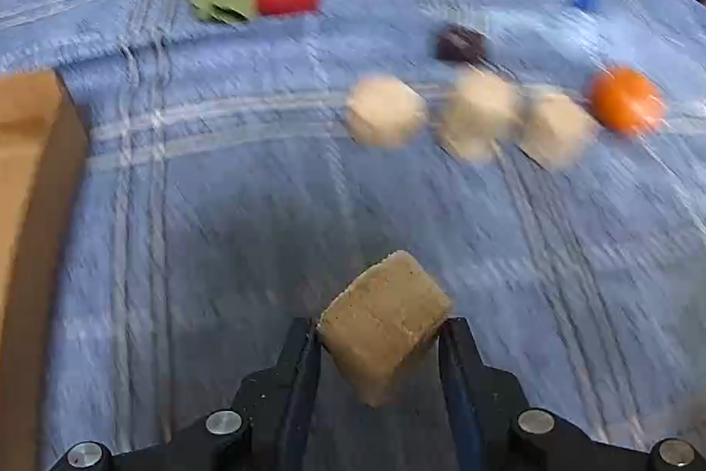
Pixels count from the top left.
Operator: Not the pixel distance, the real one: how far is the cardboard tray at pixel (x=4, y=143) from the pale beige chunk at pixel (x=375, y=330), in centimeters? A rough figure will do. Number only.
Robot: 19
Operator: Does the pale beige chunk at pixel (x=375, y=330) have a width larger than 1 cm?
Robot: yes
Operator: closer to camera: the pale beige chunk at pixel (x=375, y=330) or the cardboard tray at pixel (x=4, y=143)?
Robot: pale beige chunk
